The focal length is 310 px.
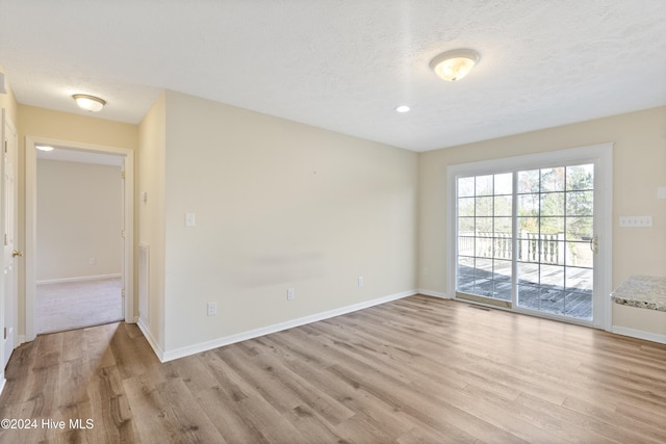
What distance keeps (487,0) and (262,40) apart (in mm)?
1363

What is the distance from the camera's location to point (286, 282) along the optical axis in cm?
367

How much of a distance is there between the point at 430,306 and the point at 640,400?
8.30 feet

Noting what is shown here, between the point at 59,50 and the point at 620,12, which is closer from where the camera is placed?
the point at 620,12

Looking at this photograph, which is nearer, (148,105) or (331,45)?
(331,45)

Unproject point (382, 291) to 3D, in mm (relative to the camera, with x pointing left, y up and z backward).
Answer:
(-773, -1090, -4836)

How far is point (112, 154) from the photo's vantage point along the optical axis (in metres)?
3.76

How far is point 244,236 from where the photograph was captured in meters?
3.31

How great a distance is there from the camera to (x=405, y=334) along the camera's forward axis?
3.49 m

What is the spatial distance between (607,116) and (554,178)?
0.84 meters

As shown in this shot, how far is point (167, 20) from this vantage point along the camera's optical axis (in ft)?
6.11

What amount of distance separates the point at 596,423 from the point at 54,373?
13.1 feet

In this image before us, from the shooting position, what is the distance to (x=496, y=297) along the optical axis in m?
4.58

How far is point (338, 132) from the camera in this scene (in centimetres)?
422

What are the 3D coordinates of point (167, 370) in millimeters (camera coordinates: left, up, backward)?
(1409, -1264, -2627)

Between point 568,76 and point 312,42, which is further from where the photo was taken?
point 568,76

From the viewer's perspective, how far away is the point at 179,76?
2.58m

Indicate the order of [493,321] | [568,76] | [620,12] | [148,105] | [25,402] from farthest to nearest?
[493,321] → [148,105] → [568,76] → [25,402] → [620,12]

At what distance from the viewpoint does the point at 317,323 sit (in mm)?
3842

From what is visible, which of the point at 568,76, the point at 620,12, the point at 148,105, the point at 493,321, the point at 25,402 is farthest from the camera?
the point at 493,321

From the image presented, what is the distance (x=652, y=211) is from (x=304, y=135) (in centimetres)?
395

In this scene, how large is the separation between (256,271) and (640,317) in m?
4.23

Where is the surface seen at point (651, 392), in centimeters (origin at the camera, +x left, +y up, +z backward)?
(-236, -126, -229)
